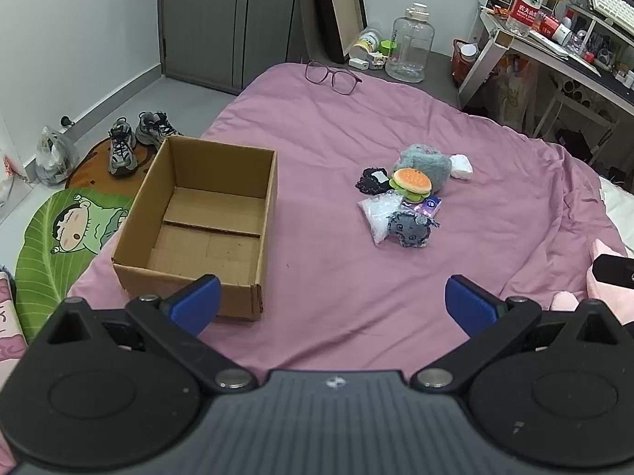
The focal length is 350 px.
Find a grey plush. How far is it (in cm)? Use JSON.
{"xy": [421, 157], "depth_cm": 53.4}
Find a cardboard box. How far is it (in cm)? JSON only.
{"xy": [203, 207], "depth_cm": 46.3}
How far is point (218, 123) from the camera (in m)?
0.618
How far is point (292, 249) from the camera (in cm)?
45.3
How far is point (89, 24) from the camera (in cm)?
100.5
